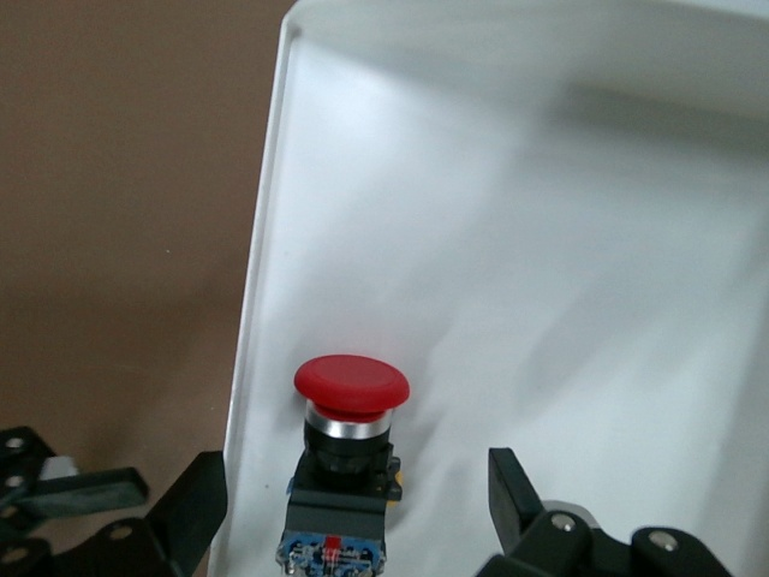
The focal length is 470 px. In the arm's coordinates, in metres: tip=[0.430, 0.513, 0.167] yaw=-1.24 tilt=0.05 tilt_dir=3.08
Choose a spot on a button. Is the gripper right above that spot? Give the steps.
Button: at (349, 447)
Spot straight below the gripper: (361, 424)
Gap right in the image ≈ -0.005 m
Gap up in the image ≈ -0.010 m
Image right, in the arm's axes = (cos(yaw), sin(yaw)) = (cos(-1.24), sin(-1.24)) = (0.325, -0.946)
Image up, in the arm's axes = (-sin(yaw), cos(yaw)) = (0.946, 0.325)
Move = gap right × image right + gap up × image up = -0.005 × (0.325, -0.946) + (-0.010) × (0.946, 0.325) = (-0.011, 0.001) m
New position = tip + move = (0.430, 0.513) + (-0.011, 0.001) = (0.419, 0.514) m
Distance to move = √((-0.011)² + 0.001²) = 0.011 m
Lined up (within 0.02 m)? 0.011 < 0.02, so yes
